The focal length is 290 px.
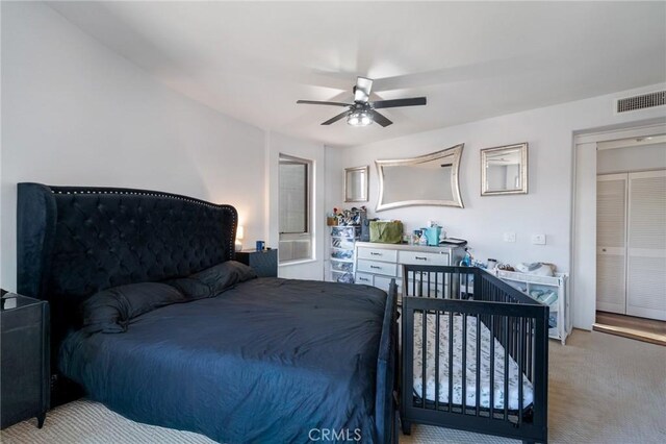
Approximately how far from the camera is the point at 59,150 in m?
2.15

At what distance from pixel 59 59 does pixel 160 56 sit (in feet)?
2.24

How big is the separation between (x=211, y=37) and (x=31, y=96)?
1.28 meters

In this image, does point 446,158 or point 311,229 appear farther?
point 311,229

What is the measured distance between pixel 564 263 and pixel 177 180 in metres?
4.54

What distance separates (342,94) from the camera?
10.3ft

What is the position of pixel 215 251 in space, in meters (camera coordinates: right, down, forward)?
(-1.38, 0.35, 3.42)

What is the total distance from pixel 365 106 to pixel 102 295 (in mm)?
2672

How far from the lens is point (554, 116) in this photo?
346 cm

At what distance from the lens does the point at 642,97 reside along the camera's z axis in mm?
2943

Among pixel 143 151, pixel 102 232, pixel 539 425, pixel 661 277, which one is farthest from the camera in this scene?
pixel 661 277

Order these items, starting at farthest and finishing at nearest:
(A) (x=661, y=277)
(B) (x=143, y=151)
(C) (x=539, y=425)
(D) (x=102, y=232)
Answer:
(A) (x=661, y=277) > (B) (x=143, y=151) > (D) (x=102, y=232) > (C) (x=539, y=425)

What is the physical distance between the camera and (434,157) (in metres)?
4.44

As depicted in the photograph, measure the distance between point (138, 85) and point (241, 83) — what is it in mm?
934

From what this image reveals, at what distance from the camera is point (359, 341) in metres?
1.67

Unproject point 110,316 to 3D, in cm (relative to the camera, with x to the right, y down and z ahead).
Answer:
(-149, 63, 194)

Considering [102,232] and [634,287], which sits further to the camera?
[634,287]

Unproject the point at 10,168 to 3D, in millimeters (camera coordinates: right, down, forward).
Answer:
(-2096, -349, 1888)

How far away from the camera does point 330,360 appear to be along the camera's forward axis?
58.9 inches

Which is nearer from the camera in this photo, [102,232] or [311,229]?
[102,232]

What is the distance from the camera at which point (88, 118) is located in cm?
233

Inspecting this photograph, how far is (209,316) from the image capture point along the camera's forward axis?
83.8 inches

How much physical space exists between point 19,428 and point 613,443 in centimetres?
356
